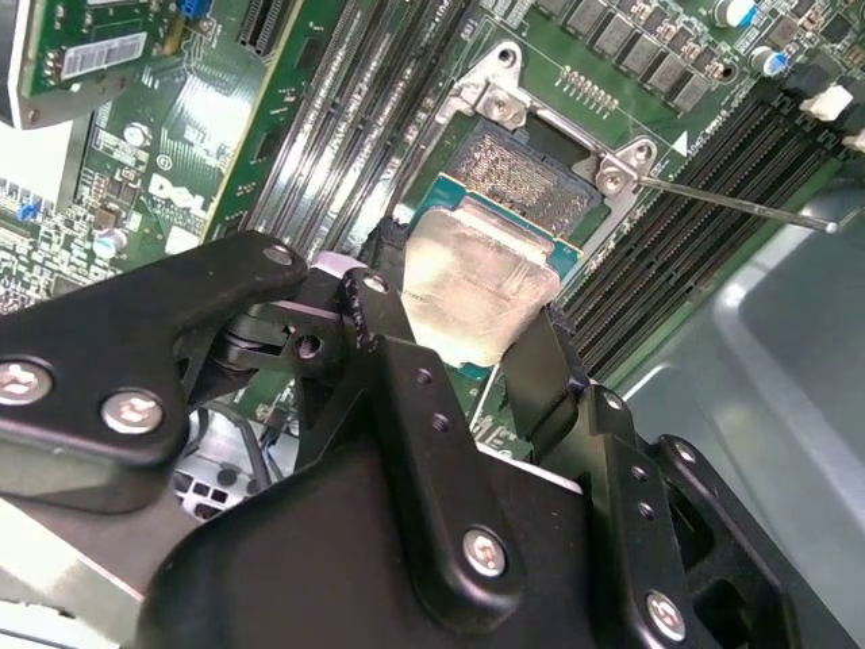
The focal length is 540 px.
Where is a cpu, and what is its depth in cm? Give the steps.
Location: (477, 271)
Opposite edges: (406, 240), (531, 317)
Apparent size = √((531 - 406)² + (317 - 240)²) = 147 px
Physical size ≈ 4.2 cm
Depth = focal length · physical size / apparent size = 540 · 4.2 / 147 = 15.4 cm
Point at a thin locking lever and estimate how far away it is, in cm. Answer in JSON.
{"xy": [730, 203], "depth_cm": 14.1}
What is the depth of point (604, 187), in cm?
18.1
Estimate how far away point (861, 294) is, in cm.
16.3
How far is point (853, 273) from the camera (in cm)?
16.8
